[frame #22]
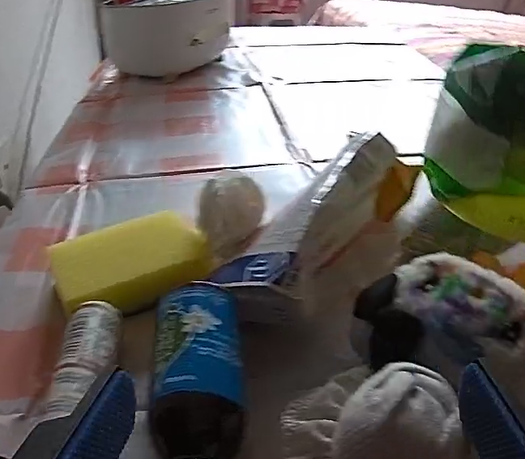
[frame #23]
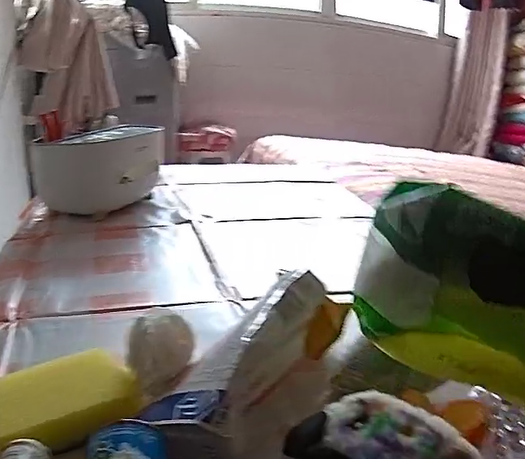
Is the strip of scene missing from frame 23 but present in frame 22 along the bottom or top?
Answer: bottom
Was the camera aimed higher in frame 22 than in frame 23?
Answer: no
